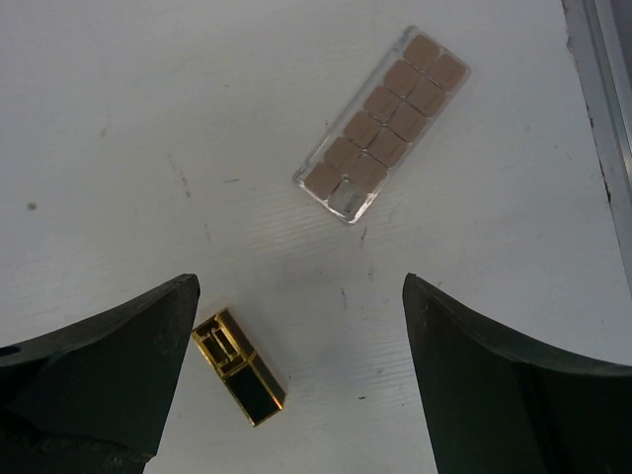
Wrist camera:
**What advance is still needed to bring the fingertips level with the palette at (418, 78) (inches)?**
Around 6.3 inches

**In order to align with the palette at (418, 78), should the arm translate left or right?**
Right

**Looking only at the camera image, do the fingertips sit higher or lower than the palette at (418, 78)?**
Lower

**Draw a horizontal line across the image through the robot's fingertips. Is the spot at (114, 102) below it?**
No

